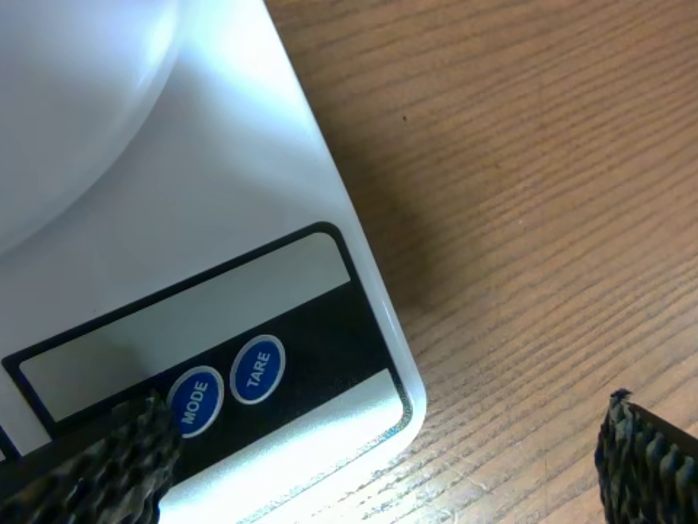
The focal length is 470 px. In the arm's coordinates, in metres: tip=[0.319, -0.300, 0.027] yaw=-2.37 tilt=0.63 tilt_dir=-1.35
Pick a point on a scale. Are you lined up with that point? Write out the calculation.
Scale: pixel (256, 204)
Spot straight below the gripper: (359, 408)
Gap right in the picture: about -0.025 m
Gap up in the picture: about 0.046 m
Picture right, in the arm's axes = (cos(yaw), sin(yaw)) = (cos(-2.37), sin(-2.37)) = (-0.717, -0.697)
Picture up, in the arm's axes = (-sin(yaw), cos(yaw)) = (0.697, -0.717)
Move = gap right * picture right + gap up * picture up = -0.025 * (-0.717, -0.697) + 0.046 * (0.697, -0.717) = (0.050, -0.016) m
Goal = tip + move = (0.319, -0.300) + (0.050, -0.016) = (0.369, -0.316) m
Length of the move = sqrt(0.050^2 + (-0.016)^2) = 0.052 m
Lined up (within 0.02 m)? 0.052 >= 0.02, so no
